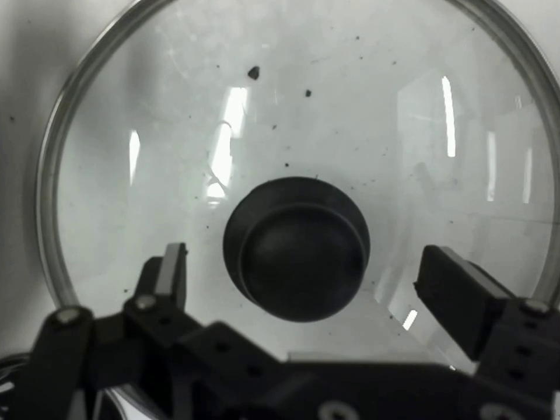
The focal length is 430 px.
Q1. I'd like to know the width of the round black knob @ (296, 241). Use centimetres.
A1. 6.6 centimetres.

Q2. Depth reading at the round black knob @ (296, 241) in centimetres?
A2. 17.6 centimetres.

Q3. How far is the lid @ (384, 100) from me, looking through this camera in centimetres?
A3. 19.5 centimetres.

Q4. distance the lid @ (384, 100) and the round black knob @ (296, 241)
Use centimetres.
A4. 7.9 centimetres.

